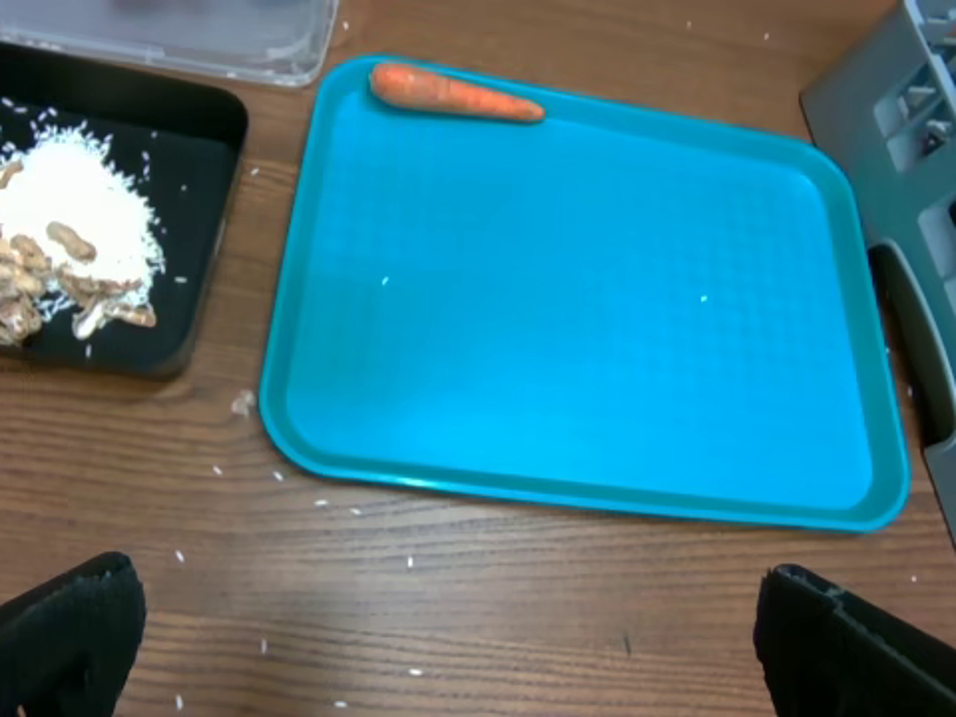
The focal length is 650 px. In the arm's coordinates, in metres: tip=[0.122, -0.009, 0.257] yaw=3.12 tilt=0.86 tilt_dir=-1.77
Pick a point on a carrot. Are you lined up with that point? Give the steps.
Carrot: at (413, 88)
Spot straight below the gripper: (347, 609)
Offset right in the picture: about 0.019 m
Offset up in the picture: about 0.330 m
Picture right, in the arm's axes = (cos(yaw), sin(yaw)) = (cos(3.12), sin(3.12)) = (-1.000, 0.022)
Picture up, in the arm's axes = (-sin(yaw), cos(yaw)) = (-0.022, -1.000)
Move = offset right * picture right + offset up * picture up = 0.019 * (-1.000, 0.022) + 0.330 * (-0.022, -1.000) = (-0.026, -0.330) m
Target = tip + move = (0.122, -0.009) + (-0.026, -0.330) = (0.096, -0.339) m
Length of the move = sqrt((-0.026)^2 + (-0.330)^2) = 0.331 m
Lined up (within 0.02 m)? 0.331 >= 0.02, so no
